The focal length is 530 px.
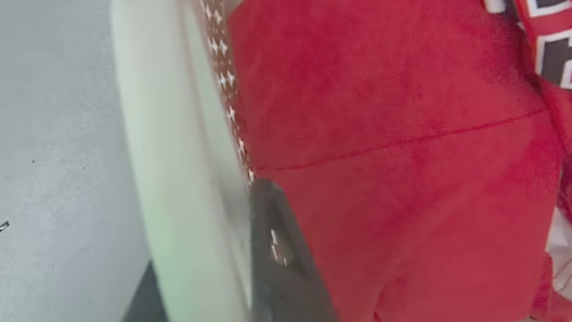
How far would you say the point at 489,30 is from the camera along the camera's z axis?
0.675 ft

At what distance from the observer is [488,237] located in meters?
0.222

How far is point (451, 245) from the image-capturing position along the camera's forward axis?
0.221m

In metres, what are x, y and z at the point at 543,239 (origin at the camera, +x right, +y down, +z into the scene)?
(0.106, 0.032, 0.226)

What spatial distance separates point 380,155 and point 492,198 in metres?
0.048

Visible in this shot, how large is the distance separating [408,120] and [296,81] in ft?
0.152

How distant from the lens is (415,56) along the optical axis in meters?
0.206

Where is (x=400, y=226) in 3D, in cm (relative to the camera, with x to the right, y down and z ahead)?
(4.6, 2.6, 21.9)

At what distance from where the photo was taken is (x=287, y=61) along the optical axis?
209 millimetres

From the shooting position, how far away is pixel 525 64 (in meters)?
0.208

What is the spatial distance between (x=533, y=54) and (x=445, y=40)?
0.031m

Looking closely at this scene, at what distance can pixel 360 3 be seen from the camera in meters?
0.201

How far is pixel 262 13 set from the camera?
8.01 inches

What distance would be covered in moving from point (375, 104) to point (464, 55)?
38 mm

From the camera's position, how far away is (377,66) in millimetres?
206

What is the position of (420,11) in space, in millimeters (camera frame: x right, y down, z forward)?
(50, -56, 202)

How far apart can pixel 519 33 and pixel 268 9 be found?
9.5 cm
